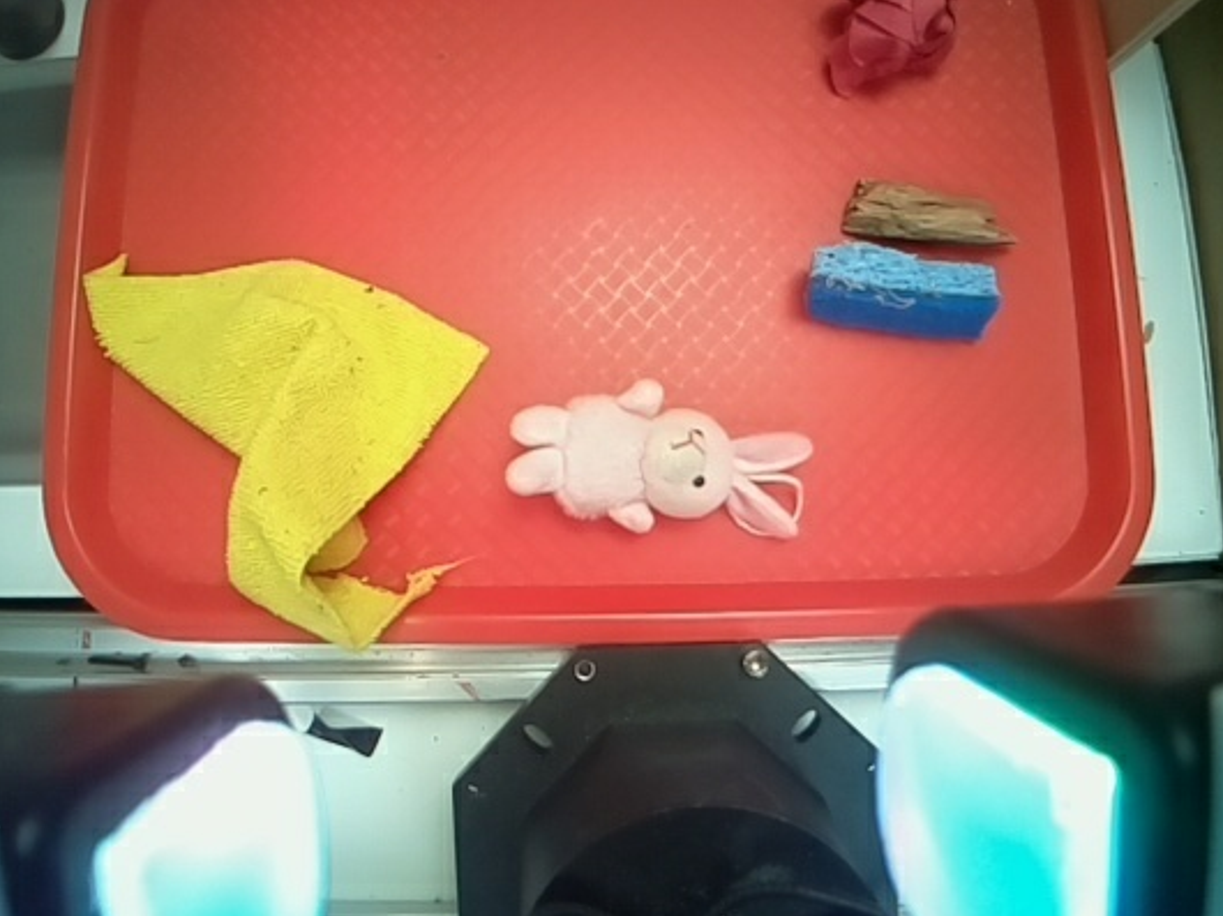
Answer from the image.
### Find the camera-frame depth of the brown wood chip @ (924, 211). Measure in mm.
~287 millimeters

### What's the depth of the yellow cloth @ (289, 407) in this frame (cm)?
~26.3 centimeters

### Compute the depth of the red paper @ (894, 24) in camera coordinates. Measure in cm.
~27.6 centimeters

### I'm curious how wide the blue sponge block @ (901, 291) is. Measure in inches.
~1.1 inches

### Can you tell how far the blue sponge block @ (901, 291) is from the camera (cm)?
~27.4 centimeters

